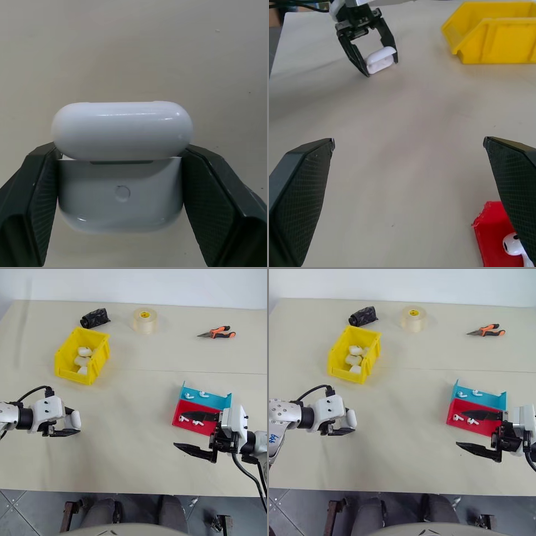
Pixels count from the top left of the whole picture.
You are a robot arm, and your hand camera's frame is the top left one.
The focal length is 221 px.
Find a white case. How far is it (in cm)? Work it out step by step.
Location: (121, 169)
Opposite edges: (58, 196), (181, 194)
Span in pixels = sqrt((181 - 58)^2 + (196 - 194)^2) = 123 px
Real span: about 4.8 cm
Distance from the camera = focal length * real span / span in pixels = 221 * 4.8 / 123 = 8.6 cm
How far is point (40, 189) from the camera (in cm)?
6.6
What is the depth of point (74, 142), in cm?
7.2
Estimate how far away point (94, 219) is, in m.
0.083
